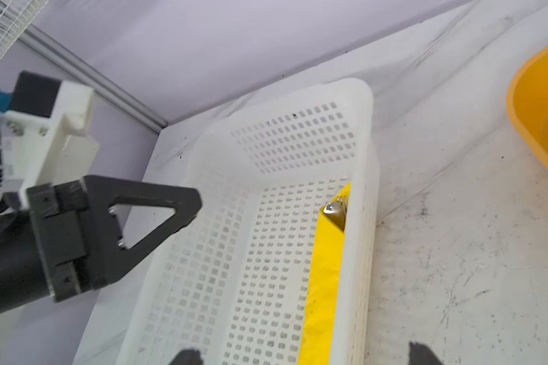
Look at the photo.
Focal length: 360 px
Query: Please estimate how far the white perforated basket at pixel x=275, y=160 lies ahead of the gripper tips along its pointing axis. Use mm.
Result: 360 millimetres
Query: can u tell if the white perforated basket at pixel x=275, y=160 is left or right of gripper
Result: left
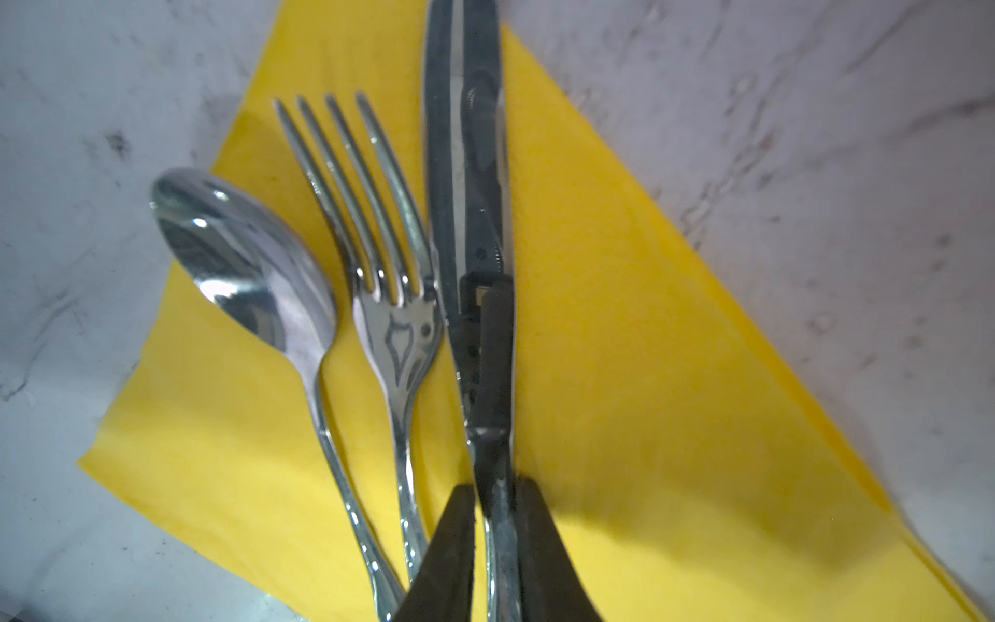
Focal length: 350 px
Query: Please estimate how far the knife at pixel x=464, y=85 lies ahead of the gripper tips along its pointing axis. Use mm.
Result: 6 millimetres
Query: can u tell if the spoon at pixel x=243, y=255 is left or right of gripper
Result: left
